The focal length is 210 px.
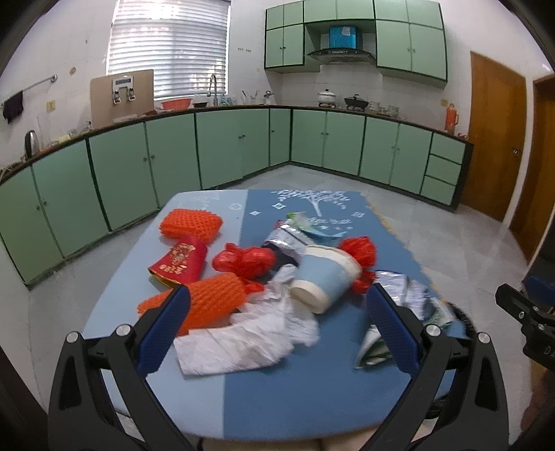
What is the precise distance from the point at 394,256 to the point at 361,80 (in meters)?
2.81

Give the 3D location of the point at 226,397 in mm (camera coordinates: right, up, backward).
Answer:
(-53, -170, -159)

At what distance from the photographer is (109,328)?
20.2 cm

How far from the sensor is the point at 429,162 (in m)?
1.71

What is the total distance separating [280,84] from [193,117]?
6.687ft

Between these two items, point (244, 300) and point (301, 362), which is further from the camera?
point (244, 300)

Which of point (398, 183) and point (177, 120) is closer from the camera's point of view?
point (177, 120)

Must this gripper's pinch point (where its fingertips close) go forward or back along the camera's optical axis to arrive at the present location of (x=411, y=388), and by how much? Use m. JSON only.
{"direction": "back", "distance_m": 0.091}

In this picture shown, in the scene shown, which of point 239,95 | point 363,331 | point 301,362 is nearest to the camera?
point 301,362

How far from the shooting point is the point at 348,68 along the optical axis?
2.17 m

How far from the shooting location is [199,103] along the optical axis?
1.48 metres

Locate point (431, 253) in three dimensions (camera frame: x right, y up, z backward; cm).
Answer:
(104.1, -17.6, -118.2)

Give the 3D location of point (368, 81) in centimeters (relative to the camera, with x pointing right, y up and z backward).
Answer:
(115.7, 189.7, -210.5)

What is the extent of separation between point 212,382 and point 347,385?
14.2cm

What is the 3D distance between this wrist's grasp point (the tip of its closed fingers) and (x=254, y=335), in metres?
0.10

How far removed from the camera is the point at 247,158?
211.7 centimetres

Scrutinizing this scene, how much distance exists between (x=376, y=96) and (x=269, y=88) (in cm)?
152.9

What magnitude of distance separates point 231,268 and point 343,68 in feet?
10.07

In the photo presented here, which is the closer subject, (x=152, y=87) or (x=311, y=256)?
(x=311, y=256)

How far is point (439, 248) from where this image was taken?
121.9cm

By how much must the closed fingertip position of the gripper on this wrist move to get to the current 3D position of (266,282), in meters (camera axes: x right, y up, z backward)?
(-0.019, -0.045, -0.175)

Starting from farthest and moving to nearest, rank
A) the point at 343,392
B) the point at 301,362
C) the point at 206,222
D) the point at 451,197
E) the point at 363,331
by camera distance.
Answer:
the point at 451,197, the point at 206,222, the point at 363,331, the point at 301,362, the point at 343,392

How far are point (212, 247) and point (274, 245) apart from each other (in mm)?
127

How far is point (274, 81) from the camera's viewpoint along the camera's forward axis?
2684mm

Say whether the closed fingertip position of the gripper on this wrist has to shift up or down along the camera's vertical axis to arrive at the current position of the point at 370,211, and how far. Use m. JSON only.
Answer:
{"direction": "up", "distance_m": 0.075}

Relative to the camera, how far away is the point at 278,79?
8.921 feet

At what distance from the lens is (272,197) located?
0.56 m
